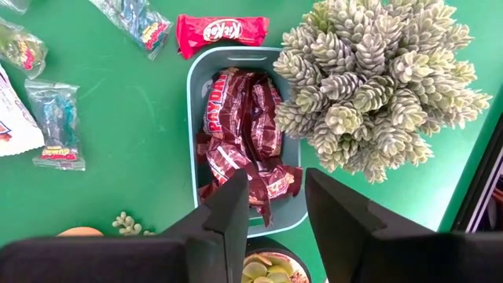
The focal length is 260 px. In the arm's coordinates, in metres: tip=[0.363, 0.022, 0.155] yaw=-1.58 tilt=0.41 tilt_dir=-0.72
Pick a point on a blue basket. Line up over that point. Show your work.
Blue basket: pixel (221, 58)
Where the gripper would land: (228, 155)
Error right in the image: about -0.006 m
Error up in the image: about 0.080 m
Image right, in the arm's axes = (cos(yaw), sin(yaw)) = (cos(-1.58), sin(-1.58)) = (-0.009, -1.000)
Image up, in the arm's axes = (-sin(yaw), cos(yaw)) = (1.000, -0.009)
Move = error right * image right + error up * image up = -0.006 * (-0.009, -1.000) + 0.080 * (1.000, -0.009) = (0.080, 0.005) m
Target = tip + move = (0.363, 0.022) + (0.080, 0.005) = (0.443, 0.027) m
Distance to move = sqrt(0.080^2 + 0.005^2) = 0.080 m
Lined up to begin with (within 0.02 m)? 0.080 >= 0.02, so no
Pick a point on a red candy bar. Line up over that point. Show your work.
Red candy bar: pixel (200, 31)
Where the gripper would land: (228, 155)
Error right in the image: about -0.021 m
Error up in the image: about 0.108 m
Image right, in the arm's axes = (cos(yaw), sin(yaw)) = (cos(-1.58), sin(-1.58)) = (-0.009, -1.000)
Image up, in the arm's axes = (-sin(yaw), cos(yaw)) = (1.000, -0.009)
Move = error right * image right + error up * image up = -0.021 * (-0.009, -1.000) + 0.108 * (1.000, -0.009) = (0.108, 0.020) m
Target = tip + move = (0.363, 0.022) + (0.108, 0.020) = (0.471, 0.042) m
Distance to move = sqrt(0.108^2 + 0.020^2) = 0.110 m
Lined up to begin with (within 0.02 m)? 0.110 >= 0.02, so no
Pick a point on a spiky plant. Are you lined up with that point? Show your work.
Spiky plant: pixel (372, 71)
Where the gripper would land: (228, 155)
Error right in the image: about 0.079 m
Error up in the image: about 0.060 m
Image right, in the arm's axes = (cos(yaw), sin(yaw)) = (cos(-1.58), sin(-1.58)) = (-0.009, -1.000)
Image up, in the arm's axes = (-sin(yaw), cos(yaw)) = (1.000, -0.009)
Move = error right * image right + error up * image up = 0.079 * (-0.009, -1.000) + 0.060 * (1.000, -0.009) = (0.059, -0.080) m
Target = tip + move = (0.363, 0.022) + (0.059, -0.080) = (0.422, -0.058) m
Distance to move = sqrt(0.059^2 + (-0.080)^2) = 0.099 m
Lined up (within 0.02 m)? 0.099 >= 0.02, so no
